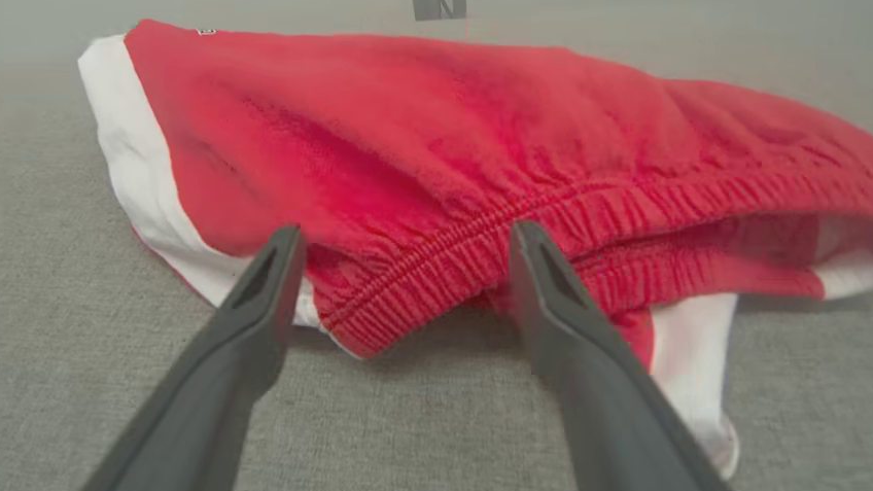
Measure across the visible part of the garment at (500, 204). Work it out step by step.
True size ≈ 29.2 cm
Endpoints: (81, 70), (783, 295)
Apparent size = √((783 - 81)² + (295 - 70)²) = 737 px
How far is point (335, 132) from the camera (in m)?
0.156
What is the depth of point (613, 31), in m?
0.310
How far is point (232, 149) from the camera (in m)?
0.168
